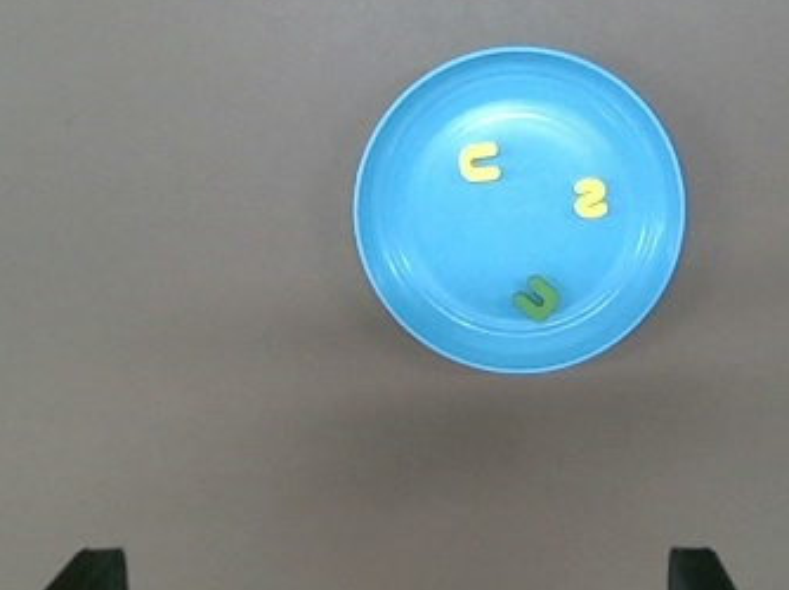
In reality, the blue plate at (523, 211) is 0.196 metres wide.
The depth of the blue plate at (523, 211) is 0.566 metres.
